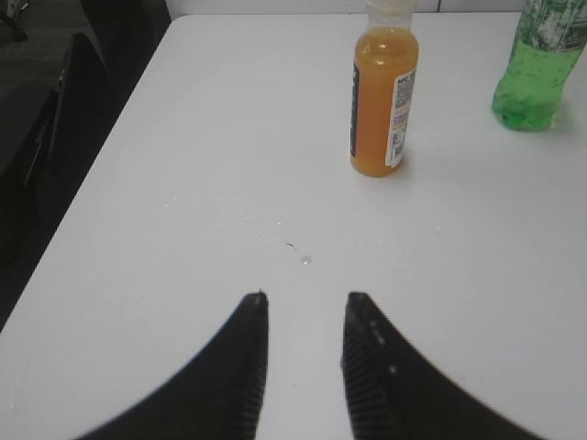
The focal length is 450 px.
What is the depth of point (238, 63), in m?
0.59
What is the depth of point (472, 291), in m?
0.37
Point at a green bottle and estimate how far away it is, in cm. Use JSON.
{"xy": [551, 34], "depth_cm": 38.8}
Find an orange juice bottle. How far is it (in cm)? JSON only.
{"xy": [386, 50], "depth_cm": 34.3}
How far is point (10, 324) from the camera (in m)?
0.38
